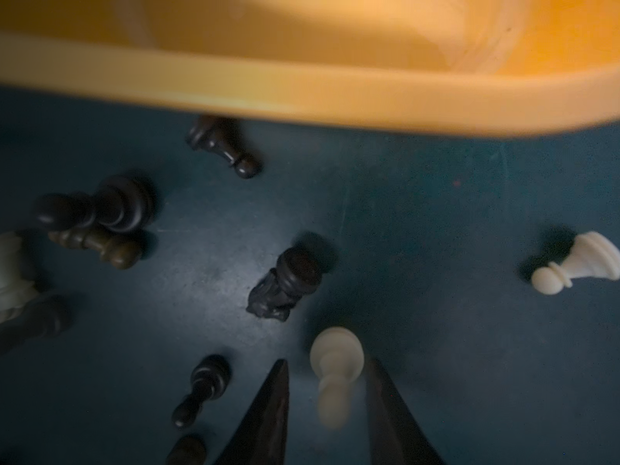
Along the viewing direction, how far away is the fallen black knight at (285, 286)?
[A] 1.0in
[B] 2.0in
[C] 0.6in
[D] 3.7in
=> [D]
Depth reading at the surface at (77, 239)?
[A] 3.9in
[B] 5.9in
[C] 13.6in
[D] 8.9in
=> [A]
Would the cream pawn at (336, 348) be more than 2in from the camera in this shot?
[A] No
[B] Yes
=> [B]
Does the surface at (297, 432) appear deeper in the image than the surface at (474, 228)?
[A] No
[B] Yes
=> [B]
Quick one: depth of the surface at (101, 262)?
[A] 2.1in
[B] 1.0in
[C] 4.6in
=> [C]
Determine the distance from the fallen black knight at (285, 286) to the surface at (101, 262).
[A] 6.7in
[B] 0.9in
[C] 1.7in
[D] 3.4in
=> [D]
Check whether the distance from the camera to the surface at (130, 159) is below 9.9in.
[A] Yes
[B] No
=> [A]
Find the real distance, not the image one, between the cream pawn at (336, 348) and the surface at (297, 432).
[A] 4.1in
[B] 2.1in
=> [B]
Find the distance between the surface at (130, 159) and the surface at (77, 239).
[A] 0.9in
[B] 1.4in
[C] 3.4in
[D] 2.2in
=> [B]
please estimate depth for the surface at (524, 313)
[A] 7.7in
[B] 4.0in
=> [B]
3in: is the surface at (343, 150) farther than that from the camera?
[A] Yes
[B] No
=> [A]
